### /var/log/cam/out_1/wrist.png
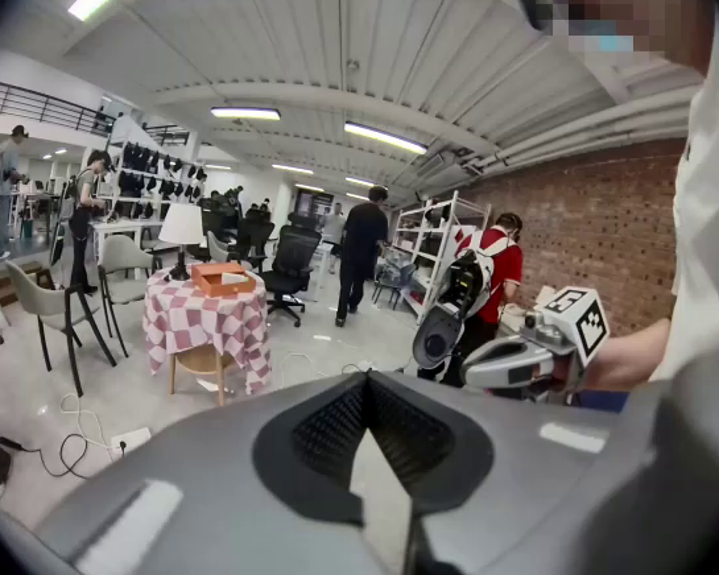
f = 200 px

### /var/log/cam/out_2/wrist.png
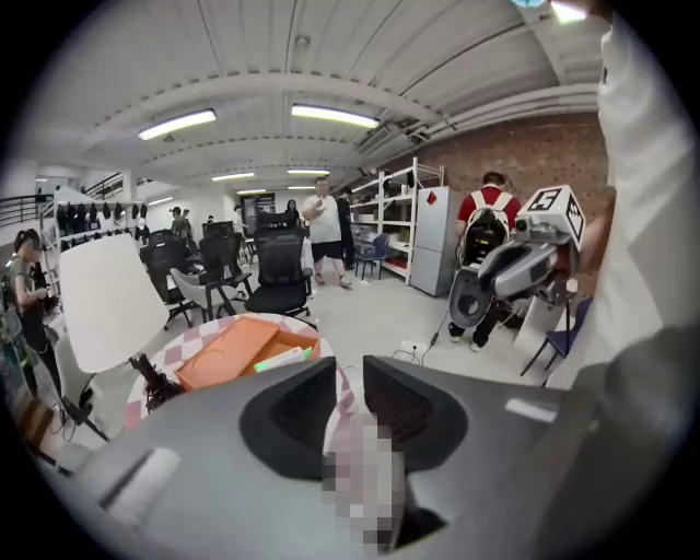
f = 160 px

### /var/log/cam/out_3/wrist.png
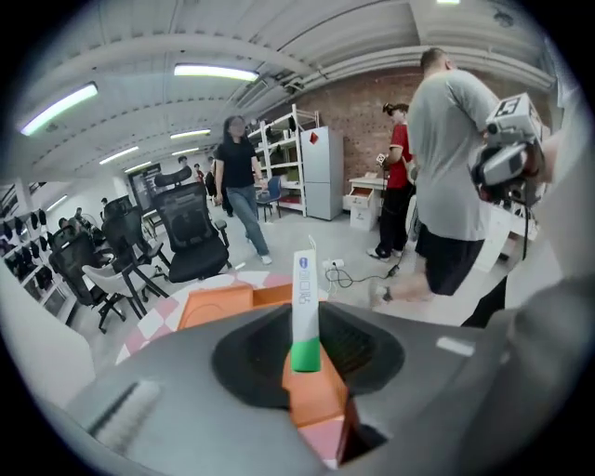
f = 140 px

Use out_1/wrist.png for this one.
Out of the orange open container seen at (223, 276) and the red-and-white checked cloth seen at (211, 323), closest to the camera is the red-and-white checked cloth.
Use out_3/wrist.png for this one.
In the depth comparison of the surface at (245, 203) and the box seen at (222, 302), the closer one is the box seen at (222, 302).
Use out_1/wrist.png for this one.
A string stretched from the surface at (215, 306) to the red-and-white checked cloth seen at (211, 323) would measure 2.9 inches.
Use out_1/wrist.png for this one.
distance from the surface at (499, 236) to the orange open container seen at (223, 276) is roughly 64.4 inches
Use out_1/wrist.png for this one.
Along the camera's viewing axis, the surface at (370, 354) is 75.4 inches out.
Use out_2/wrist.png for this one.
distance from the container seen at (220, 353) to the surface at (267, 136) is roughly 161.3 inches
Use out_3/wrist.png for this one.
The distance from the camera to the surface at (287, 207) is 130.1 inches.
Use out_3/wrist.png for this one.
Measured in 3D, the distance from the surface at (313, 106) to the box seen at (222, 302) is 129.3 inches.
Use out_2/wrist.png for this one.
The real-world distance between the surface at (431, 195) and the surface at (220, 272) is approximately 110.6 inches.
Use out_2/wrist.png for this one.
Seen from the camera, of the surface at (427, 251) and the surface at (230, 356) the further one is the surface at (427, 251).
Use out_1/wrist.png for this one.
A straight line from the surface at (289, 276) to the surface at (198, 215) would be 57.2 inches long.
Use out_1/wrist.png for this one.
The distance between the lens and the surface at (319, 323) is 89.3 inches.
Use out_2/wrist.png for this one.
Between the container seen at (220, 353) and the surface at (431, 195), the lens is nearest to the container seen at (220, 353).
